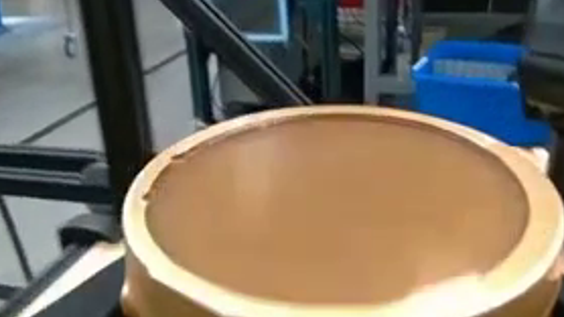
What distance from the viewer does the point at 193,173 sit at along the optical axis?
0.327 feet

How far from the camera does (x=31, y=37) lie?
5108 millimetres

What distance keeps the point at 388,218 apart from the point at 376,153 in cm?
1.2

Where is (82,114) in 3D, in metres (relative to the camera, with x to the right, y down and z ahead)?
(-1.060, -0.229, 3.481)

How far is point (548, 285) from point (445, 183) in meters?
0.030

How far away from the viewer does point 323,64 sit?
2729 millimetres

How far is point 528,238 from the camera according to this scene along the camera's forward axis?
0.258ft

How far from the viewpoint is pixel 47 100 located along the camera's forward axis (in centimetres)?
364.0

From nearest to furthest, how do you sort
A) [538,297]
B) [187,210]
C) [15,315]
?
1. [538,297]
2. [187,210]
3. [15,315]

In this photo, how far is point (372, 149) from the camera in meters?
0.110

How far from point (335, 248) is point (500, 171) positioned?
0.035 metres

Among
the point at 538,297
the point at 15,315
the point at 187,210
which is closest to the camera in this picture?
the point at 538,297

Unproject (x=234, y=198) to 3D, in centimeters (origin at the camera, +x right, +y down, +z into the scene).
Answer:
(-0.8, 0.6, 10.6)

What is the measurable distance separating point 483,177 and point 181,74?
3968 millimetres

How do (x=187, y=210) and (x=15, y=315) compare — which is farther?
(x=15, y=315)

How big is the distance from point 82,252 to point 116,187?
0.075 meters

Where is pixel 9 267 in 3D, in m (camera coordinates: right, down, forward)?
(-0.884, 0.353, 2.106)

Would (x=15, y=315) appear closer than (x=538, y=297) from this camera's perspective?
No

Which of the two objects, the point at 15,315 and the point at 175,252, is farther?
the point at 15,315

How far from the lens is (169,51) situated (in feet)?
14.057

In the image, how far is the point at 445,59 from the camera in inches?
82.70

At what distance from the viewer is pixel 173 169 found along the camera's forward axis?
0.096 m
